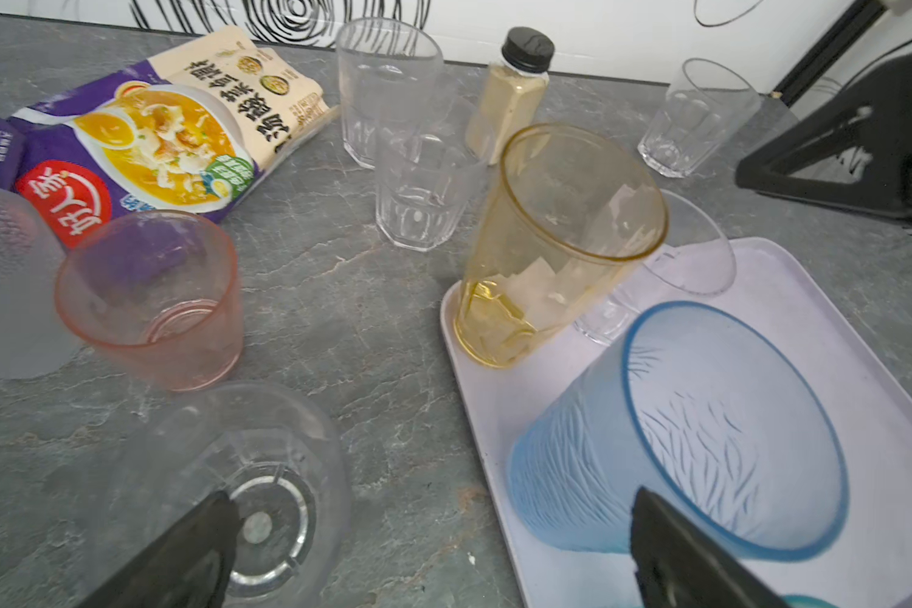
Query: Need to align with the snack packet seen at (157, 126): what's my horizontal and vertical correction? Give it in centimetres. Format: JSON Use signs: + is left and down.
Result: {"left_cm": 20.9, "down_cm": -4.3}
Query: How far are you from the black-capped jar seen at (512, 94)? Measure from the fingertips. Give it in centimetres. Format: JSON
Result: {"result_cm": 32.6}
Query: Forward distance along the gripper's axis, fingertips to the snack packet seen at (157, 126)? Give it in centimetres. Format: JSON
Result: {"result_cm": 27.0}
